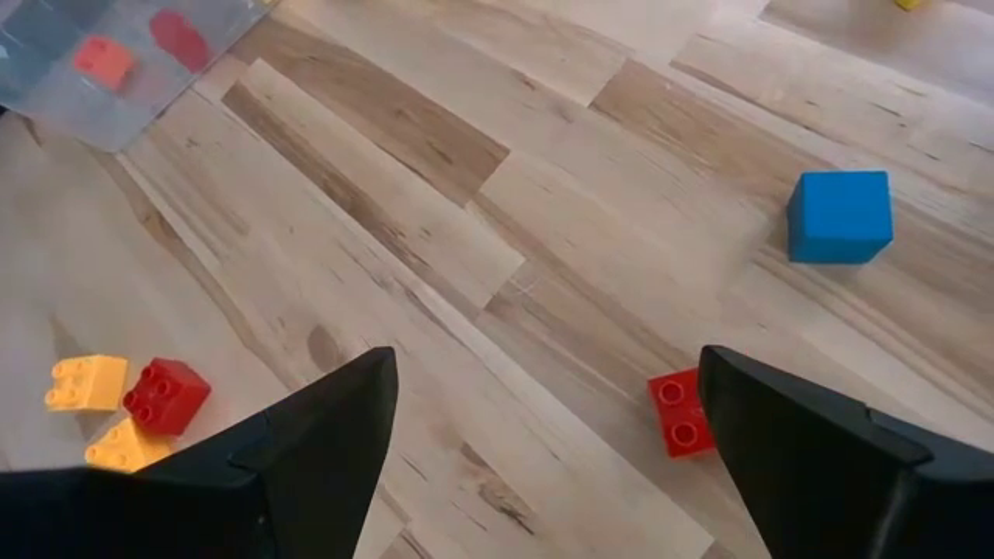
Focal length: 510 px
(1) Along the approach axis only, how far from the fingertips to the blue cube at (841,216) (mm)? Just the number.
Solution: 96
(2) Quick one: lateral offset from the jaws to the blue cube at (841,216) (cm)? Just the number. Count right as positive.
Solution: 12.0
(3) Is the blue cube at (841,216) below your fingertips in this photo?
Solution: no
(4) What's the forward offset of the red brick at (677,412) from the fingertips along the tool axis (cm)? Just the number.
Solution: 7.3
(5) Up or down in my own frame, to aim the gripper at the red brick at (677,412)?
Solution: down
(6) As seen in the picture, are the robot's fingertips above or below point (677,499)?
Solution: above
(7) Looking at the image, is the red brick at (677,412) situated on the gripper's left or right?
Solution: right
